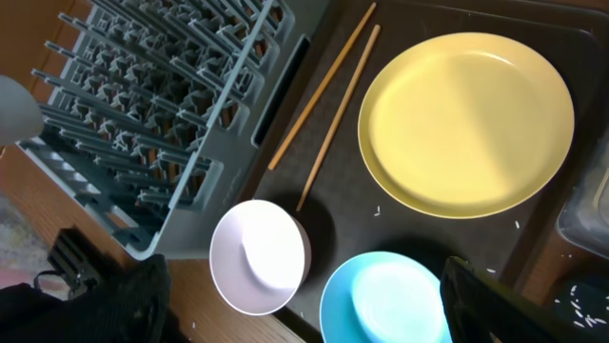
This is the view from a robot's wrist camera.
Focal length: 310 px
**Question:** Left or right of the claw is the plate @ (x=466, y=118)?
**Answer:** right

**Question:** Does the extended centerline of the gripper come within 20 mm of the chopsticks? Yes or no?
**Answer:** No

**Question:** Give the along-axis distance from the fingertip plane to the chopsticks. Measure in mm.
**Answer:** 290

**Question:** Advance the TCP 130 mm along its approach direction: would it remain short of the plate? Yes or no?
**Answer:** Yes

